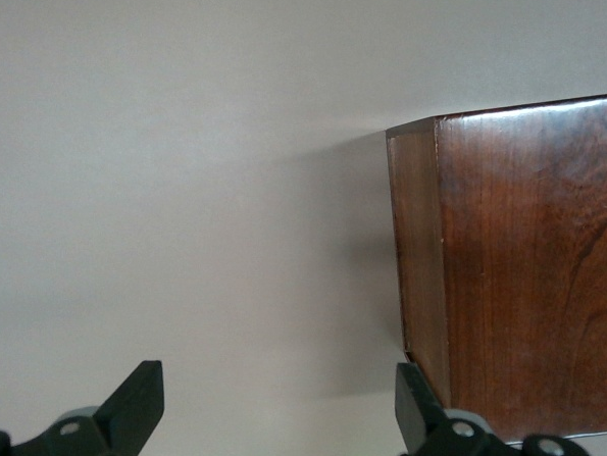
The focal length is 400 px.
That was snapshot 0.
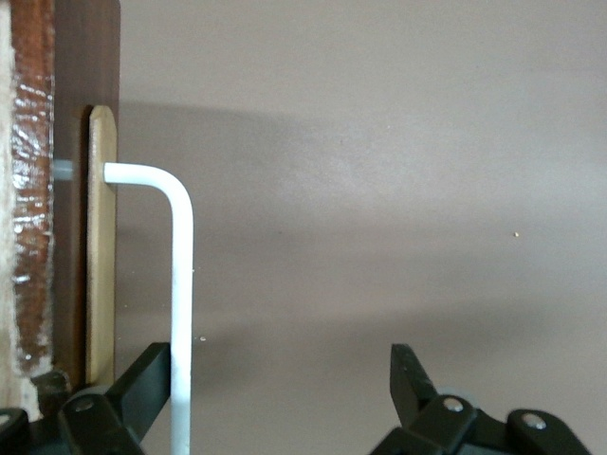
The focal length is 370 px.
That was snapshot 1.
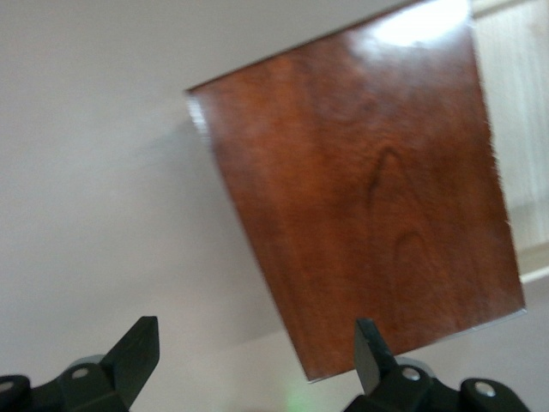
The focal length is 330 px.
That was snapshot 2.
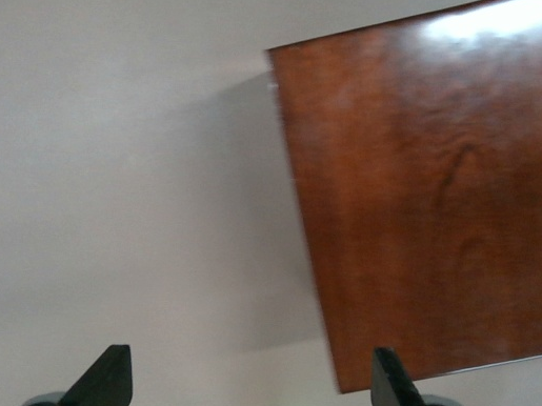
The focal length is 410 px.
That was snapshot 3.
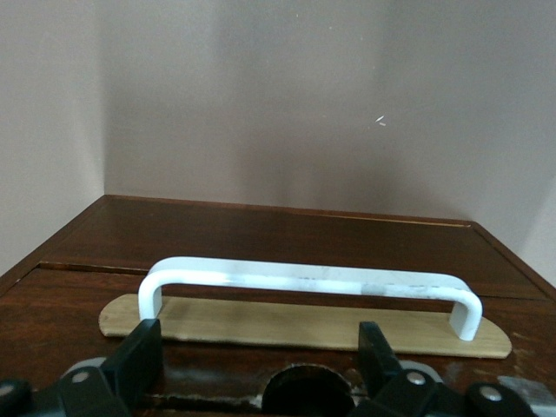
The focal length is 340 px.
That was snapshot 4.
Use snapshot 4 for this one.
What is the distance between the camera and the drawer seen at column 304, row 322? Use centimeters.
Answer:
16.9 cm
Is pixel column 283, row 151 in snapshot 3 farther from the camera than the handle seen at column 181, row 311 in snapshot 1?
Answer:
yes
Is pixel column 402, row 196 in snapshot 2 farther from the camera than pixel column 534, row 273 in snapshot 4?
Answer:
yes
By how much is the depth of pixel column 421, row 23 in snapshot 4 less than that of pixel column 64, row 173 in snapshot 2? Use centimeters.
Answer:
28.1 cm
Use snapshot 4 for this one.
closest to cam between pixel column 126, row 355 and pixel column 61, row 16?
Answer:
pixel column 126, row 355
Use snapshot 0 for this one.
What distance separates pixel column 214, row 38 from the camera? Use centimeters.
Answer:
54.1 cm
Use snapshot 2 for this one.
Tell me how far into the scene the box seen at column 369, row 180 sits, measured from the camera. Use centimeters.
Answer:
32.3 cm
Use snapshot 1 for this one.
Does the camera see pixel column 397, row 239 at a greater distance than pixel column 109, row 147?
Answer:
yes
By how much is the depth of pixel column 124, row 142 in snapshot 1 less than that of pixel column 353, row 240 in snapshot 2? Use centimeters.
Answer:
6.2 cm
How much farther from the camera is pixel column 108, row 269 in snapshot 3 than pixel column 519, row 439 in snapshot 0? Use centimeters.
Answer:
21.1 cm
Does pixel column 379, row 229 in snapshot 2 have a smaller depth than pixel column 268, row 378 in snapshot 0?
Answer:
yes
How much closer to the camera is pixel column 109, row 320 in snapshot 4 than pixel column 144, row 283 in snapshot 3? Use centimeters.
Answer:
46.4 cm
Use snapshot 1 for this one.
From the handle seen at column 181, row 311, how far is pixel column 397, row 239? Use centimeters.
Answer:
23.9 cm
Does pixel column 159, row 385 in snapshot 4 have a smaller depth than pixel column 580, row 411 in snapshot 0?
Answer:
yes
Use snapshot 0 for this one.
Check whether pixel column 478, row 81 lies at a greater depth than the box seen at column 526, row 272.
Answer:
yes
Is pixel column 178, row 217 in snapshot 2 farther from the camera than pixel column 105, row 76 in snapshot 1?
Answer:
yes
